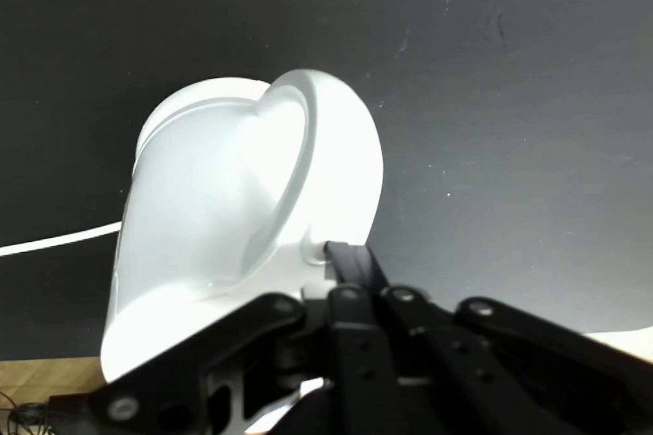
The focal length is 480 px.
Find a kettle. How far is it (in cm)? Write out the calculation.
Position in the image: (257, 172)
Edge pixels: (117, 247), (376, 132)
Size in the image = √((376 - 117)² + (247 - 132)²) = 283 px
True size ≈ 13.2 cm
Depth = focal length × true size / size in the image = 480 × 13.2 / 283 = 22.4 cm
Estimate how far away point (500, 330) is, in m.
0.113
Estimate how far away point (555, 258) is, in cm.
45.2
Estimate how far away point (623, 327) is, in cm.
53.2
